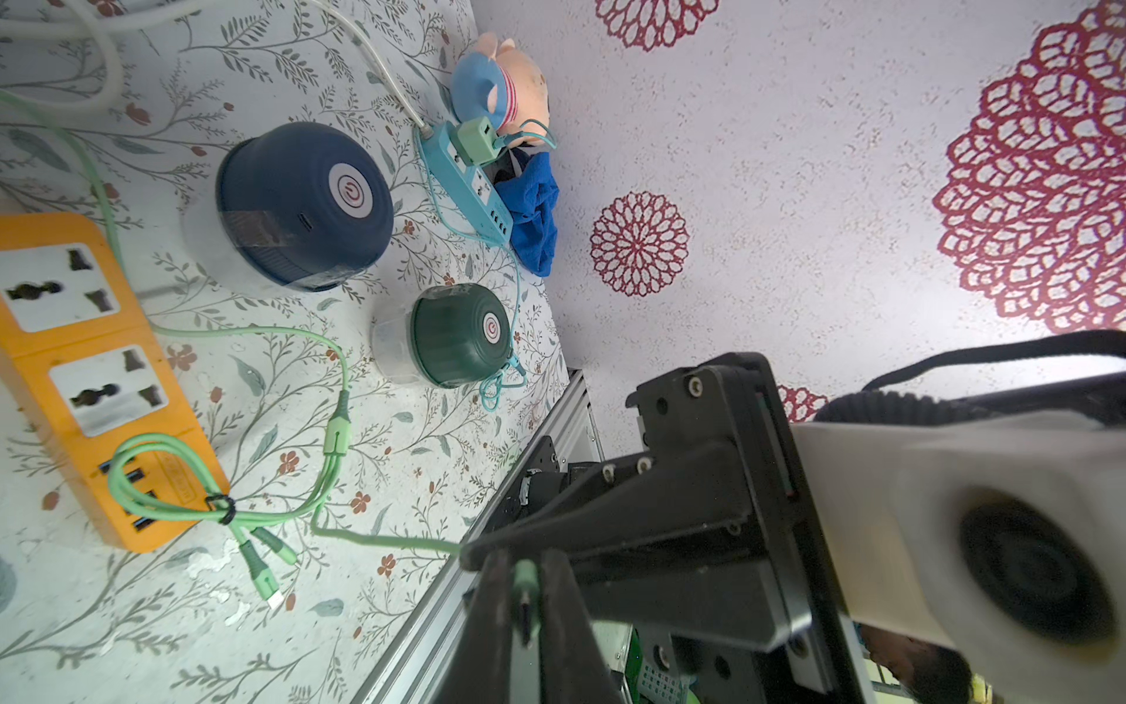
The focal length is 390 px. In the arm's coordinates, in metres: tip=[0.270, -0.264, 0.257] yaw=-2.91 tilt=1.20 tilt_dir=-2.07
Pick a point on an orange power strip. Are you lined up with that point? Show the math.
Orange power strip: at (88, 375)
Going straight down, the gripper lands at: (170, 523)
Gap right in the image: about -0.043 m
Gap up in the image: about 0.065 m
Image right, in the arm's axes = (cos(yaw), sin(yaw)) = (cos(-2.91), sin(-2.91)) = (-0.973, -0.230)
Image up, in the arm's axes = (-sin(yaw), cos(yaw)) = (0.230, -0.973)
Move = gap right * image right + gap up * image up = -0.043 * (-0.973, -0.230) + 0.065 * (0.230, -0.973) = (0.057, -0.053) m
Target = tip + move = (0.270, -0.264) + (0.057, -0.053) = (0.327, -0.317) m
Length of the move = sqrt(0.057^2 + (-0.053)^2) = 0.078 m
Lined up (within 0.02 m)? 0.078 >= 0.02, so no
